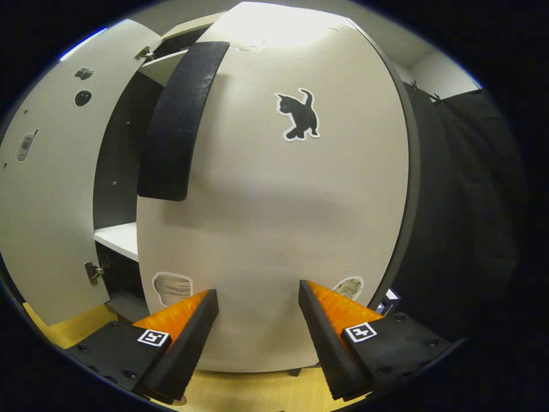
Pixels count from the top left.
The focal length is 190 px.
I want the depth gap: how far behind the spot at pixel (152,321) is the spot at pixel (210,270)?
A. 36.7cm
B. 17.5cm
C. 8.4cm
C.
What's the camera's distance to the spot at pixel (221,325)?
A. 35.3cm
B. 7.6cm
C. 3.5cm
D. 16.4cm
D.
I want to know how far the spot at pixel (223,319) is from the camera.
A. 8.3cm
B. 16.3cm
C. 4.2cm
B.
